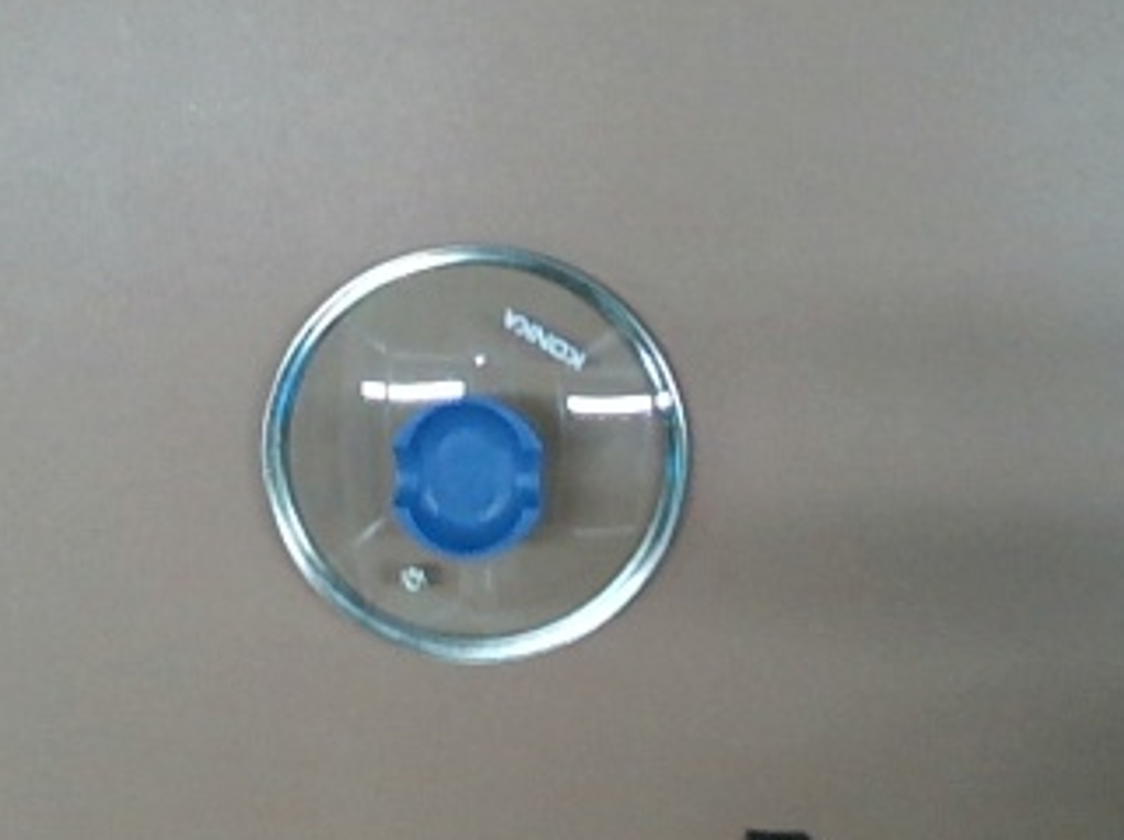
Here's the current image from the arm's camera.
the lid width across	6.8 inches.
